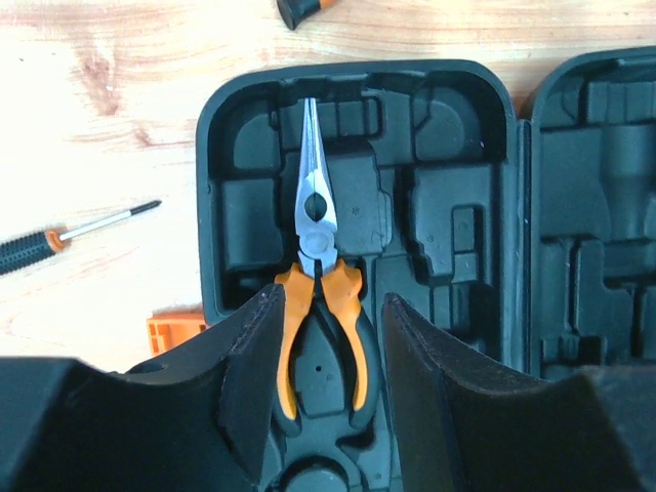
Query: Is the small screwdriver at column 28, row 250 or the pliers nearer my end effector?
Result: the pliers
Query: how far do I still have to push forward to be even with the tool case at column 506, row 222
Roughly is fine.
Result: 53 mm
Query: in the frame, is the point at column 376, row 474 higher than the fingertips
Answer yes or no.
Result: no
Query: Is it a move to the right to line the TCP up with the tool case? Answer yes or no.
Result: yes
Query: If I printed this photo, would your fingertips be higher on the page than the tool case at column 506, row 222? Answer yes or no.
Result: no
